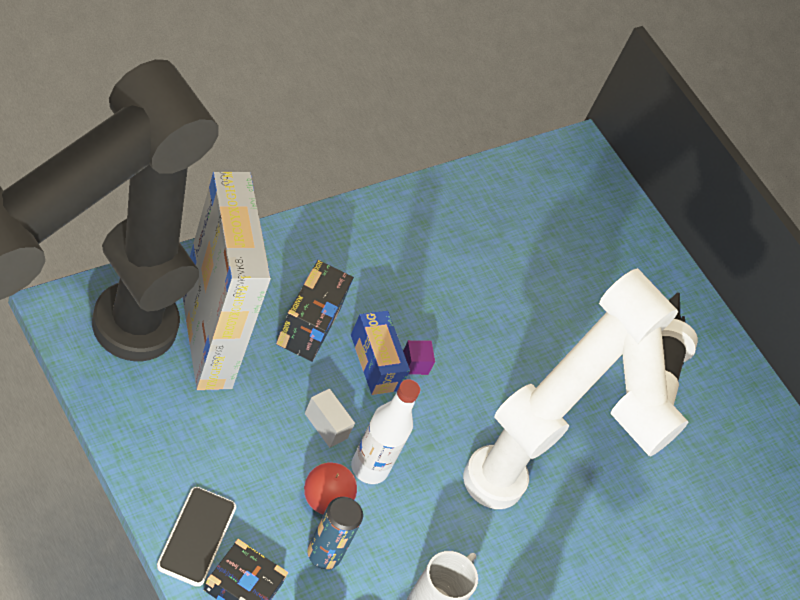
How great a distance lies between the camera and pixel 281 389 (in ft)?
8.501

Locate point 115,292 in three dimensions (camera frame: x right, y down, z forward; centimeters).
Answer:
(-43.8, -1.2, 257.0)

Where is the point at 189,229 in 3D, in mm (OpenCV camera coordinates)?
(-442, -148, 3503)

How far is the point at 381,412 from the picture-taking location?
7.959 ft

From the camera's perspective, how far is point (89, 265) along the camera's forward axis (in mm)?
3385

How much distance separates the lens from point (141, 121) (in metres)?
2.102

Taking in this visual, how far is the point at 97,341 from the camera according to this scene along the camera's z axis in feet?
8.376

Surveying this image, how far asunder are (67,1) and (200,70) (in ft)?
1.119

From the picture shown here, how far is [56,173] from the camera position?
6.705 ft

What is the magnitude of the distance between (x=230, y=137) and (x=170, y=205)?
1425 mm

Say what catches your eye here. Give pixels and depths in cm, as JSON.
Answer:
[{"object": "box", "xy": [225, 280], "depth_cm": 235.1}, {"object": "block", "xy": [419, 356], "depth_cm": 264.7}]

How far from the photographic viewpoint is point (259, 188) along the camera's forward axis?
3614 millimetres

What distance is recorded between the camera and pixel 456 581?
7.951 ft

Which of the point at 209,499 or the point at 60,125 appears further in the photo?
the point at 60,125

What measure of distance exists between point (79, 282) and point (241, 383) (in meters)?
0.301

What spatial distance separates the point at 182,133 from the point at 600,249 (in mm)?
1041

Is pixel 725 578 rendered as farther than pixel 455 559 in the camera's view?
Yes

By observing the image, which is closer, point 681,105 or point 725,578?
point 725,578
